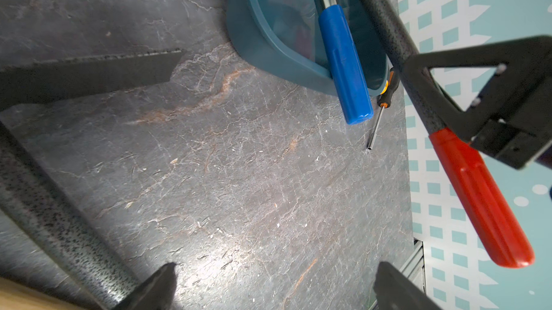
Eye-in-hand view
**Question:** From the fingertips, how would one move along the gripper's axes to arrive at the blue grip seen at column 348, row 78? Answer in m. Answer in a sentence.
**Answer:** That's 0.071m to the right, 0.068m up and 0.147m forward.

**Question:** Tell me the distance from the viewpoint to the red grip seen at column 503, row 237. Answer in m. Answer in a sentence.
**Answer:** The red grip seen at column 503, row 237 sits about 0.153m away.

**Question:** which way to nudge the arm for the red grip seen at column 503, row 237, left or right
Tell me briefly.
**Answer:** right

